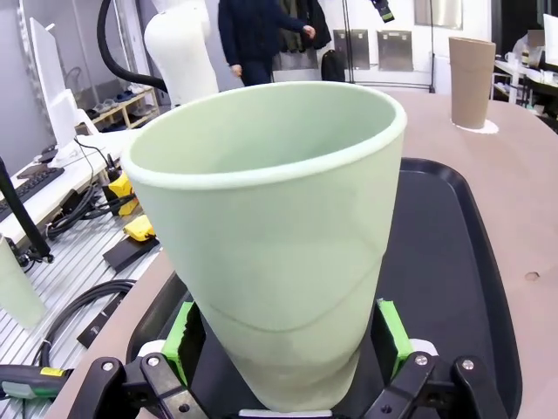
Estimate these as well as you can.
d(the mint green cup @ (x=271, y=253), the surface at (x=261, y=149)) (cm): 7.6
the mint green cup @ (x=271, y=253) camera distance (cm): 7.0
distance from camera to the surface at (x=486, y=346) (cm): 17.0
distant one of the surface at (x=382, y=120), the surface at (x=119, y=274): surface at (x=119, y=274)
